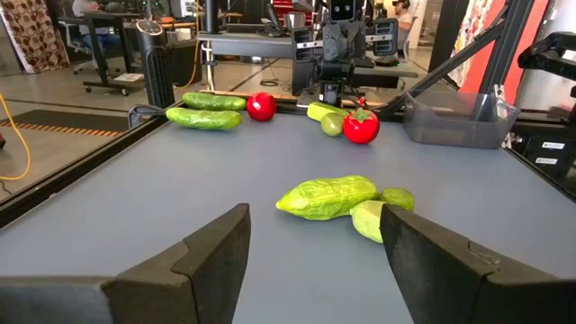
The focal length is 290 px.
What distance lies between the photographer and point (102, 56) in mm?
3781

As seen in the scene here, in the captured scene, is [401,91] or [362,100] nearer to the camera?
[362,100]

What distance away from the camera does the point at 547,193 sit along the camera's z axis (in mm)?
449

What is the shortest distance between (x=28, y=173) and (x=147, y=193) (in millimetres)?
2360

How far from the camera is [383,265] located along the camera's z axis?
0.310 meters

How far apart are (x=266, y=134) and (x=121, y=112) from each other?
327.5 cm

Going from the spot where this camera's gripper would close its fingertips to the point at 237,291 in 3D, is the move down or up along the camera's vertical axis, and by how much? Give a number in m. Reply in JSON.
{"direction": "down", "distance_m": 0.019}

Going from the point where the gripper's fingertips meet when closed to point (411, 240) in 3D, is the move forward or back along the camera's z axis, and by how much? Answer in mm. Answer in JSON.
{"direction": "back", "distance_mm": 27}

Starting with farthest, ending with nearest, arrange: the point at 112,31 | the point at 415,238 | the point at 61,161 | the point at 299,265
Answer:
1. the point at 112,31
2. the point at 61,161
3. the point at 299,265
4. the point at 415,238

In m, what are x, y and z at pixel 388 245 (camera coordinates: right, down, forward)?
(0.033, 0.027, 0.099)

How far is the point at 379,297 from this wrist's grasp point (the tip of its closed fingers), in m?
0.211

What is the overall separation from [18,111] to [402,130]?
4.109 metres

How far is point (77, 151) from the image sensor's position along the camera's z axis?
2393 mm

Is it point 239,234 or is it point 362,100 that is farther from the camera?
point 362,100

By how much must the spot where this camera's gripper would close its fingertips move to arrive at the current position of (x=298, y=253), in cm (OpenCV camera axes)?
(-0.1, 7.8, 21.3)

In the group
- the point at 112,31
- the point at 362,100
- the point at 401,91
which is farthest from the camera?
the point at 112,31

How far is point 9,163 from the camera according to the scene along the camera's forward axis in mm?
2194

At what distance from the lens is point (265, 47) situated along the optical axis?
1.050 meters

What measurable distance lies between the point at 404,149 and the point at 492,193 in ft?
0.562

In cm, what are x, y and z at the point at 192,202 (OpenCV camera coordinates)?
(-13.3, 5.0, 39.5)

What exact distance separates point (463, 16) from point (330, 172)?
3995mm

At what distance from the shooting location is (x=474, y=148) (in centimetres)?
58.9

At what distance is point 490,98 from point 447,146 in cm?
17.3

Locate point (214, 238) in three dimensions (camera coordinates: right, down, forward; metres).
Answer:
(-0.020, 0.019, 0.076)

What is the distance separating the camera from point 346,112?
627 millimetres

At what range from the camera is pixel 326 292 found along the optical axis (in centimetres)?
27.8

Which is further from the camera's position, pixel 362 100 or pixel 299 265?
pixel 362 100
